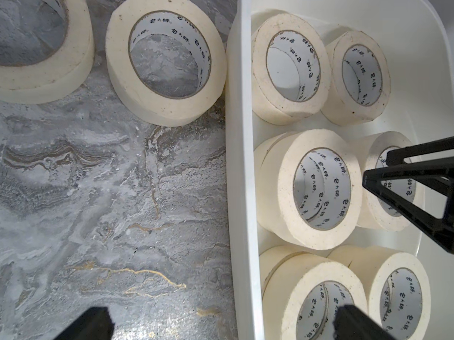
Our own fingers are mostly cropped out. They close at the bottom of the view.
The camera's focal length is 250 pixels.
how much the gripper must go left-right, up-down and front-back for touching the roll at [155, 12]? 2.5 inches to the left, 4.5 inches up and 8.5 inches forward.
